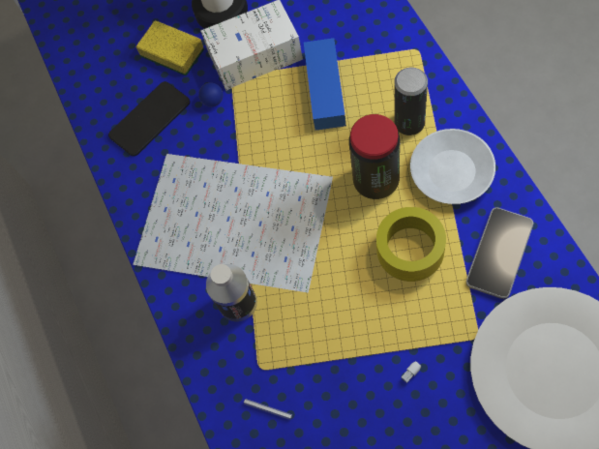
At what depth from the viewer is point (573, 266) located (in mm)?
1244

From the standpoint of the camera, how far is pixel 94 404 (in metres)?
1.737

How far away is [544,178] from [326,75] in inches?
34.21

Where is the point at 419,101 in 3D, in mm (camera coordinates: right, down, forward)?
(192, -198, 1268)

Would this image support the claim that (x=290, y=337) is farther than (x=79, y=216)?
No

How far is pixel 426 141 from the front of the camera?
133.6 centimetres

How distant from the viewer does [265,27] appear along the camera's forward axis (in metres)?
1.409

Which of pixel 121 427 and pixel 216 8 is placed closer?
pixel 216 8

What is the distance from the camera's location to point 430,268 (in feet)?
4.027

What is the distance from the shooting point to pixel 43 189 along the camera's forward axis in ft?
7.119

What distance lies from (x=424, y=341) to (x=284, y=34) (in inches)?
23.05

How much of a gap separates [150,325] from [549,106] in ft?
3.885

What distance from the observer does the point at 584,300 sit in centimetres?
120.2

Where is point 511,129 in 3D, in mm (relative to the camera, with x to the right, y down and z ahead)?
(561, -253, 2086)

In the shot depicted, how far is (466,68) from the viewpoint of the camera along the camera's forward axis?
2176 millimetres

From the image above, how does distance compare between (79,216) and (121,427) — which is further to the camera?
(79,216)

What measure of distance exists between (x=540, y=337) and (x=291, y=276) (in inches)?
15.76

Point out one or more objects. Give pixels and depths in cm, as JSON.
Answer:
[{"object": "ball", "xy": [210, 95], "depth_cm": 140.1}, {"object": "bottle", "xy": [231, 292], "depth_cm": 117.2}]
